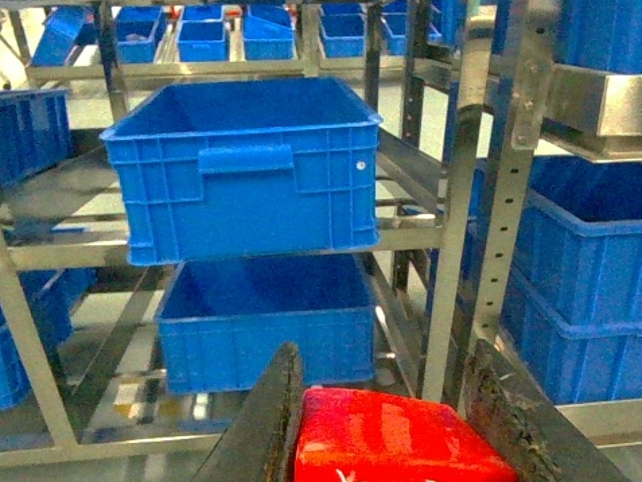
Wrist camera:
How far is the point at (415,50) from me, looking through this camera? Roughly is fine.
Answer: 50 in.
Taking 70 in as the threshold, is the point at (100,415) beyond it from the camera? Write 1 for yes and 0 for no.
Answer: 0
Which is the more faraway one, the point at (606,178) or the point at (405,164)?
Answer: The point at (606,178).
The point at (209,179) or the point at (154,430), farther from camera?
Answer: The point at (154,430).
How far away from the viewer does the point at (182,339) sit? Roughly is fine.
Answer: 40 in.
